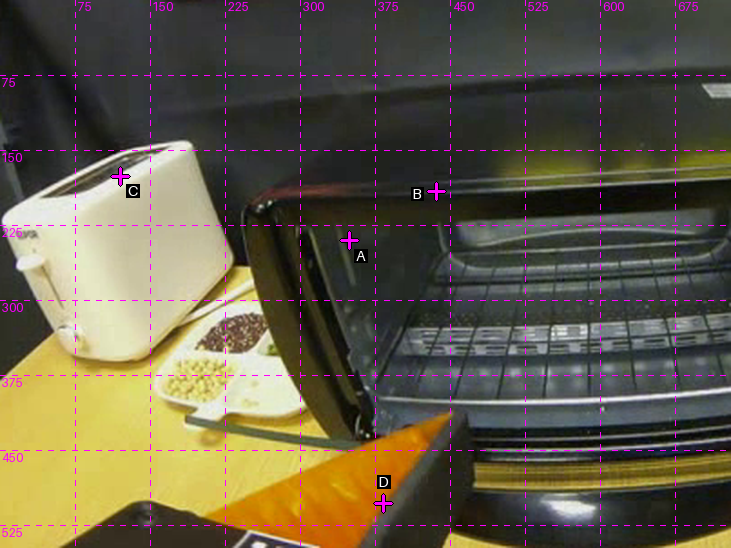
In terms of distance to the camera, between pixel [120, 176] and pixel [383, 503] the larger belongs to pixel [120, 176].
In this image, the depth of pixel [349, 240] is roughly 325 mm.
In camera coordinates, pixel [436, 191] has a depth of 239 mm.
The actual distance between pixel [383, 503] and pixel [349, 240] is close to 221 mm.
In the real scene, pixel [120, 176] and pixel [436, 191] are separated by 384 mm, point to point.
